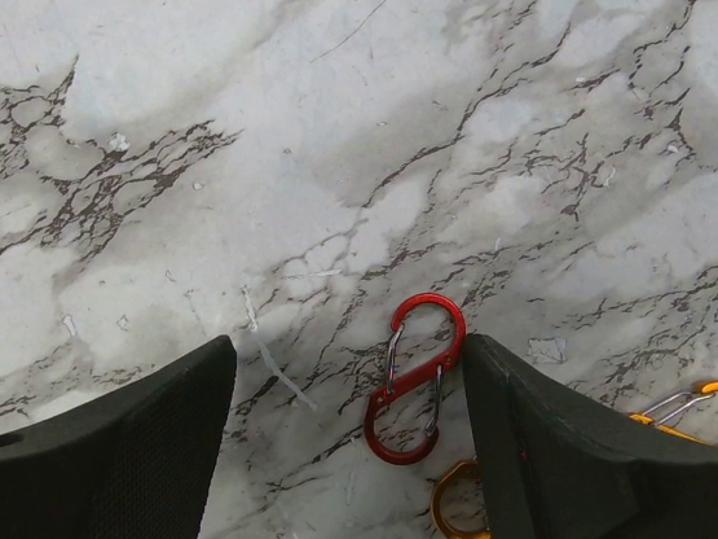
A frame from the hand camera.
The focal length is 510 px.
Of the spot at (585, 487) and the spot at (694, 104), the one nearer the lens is the spot at (585, 487).
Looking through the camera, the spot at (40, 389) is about 15.9 centimeters away.
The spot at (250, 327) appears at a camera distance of 15.6 centimeters.
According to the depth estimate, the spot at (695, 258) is 14.9 centimeters from the camera.
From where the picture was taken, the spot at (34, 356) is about 15.9 centimeters away.
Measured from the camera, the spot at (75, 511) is 6.7 centimeters away.
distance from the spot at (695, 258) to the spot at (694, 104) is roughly 4.7 centimeters
